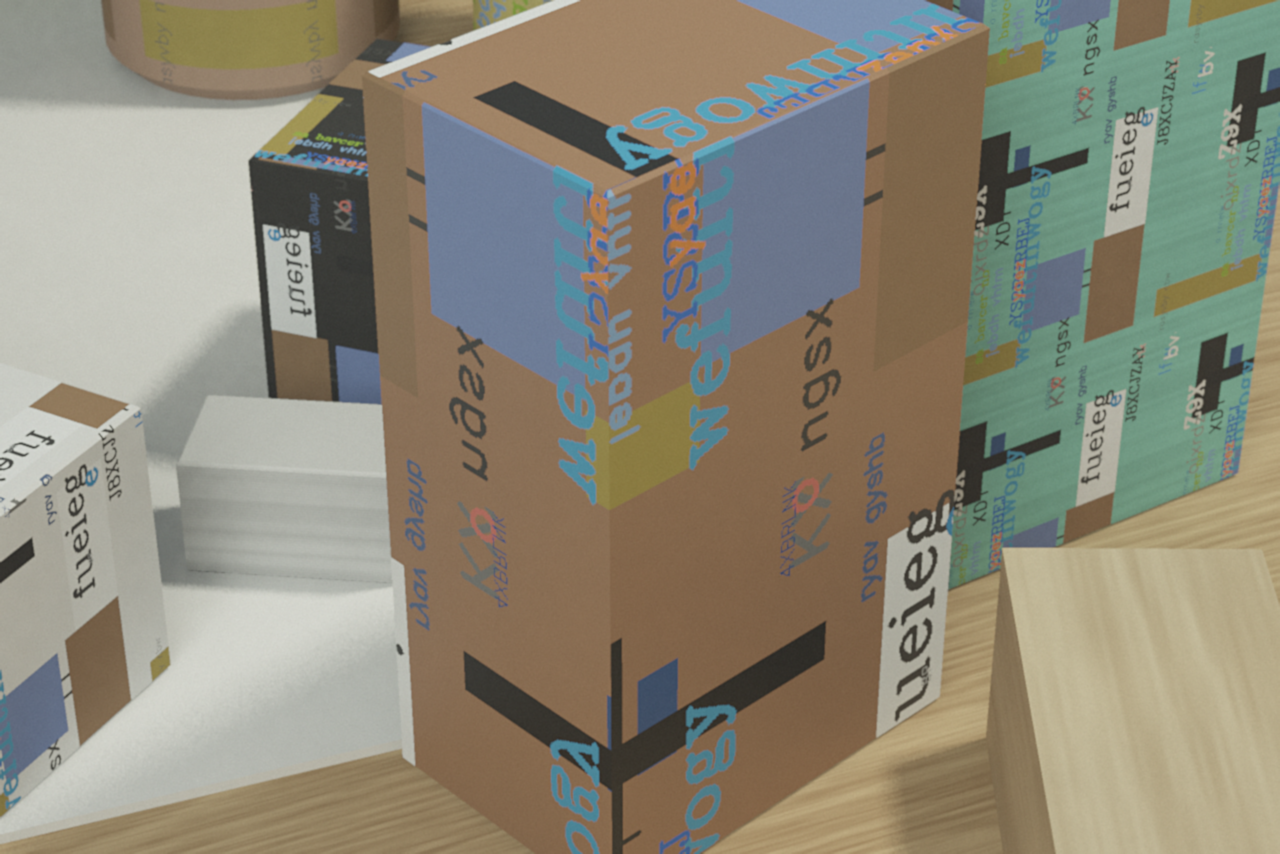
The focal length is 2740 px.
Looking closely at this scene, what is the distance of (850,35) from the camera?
0.478 metres

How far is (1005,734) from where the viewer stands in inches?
20.54

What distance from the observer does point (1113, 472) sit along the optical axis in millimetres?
607

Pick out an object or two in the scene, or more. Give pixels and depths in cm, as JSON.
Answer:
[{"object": "block", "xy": [286, 490], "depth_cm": 58.2}]

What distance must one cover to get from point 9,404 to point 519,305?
0.129m

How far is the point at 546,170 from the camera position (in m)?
0.438

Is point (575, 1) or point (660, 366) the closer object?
point (660, 366)

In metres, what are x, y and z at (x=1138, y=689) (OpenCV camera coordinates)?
(0.089, 0.047, 0.491)

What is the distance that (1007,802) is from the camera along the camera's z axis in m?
0.518

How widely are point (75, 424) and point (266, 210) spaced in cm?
9.9

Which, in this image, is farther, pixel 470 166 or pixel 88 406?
pixel 88 406

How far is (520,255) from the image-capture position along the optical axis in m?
0.452

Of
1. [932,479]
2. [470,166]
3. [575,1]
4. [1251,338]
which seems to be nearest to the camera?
[470,166]

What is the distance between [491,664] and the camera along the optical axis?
508 millimetres

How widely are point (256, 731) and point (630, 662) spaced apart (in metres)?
0.104

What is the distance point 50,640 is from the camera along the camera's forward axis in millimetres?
527

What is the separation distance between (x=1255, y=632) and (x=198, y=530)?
0.226 meters

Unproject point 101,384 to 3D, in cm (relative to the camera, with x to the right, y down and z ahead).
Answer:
(-13.0, -1.0, 66.2)
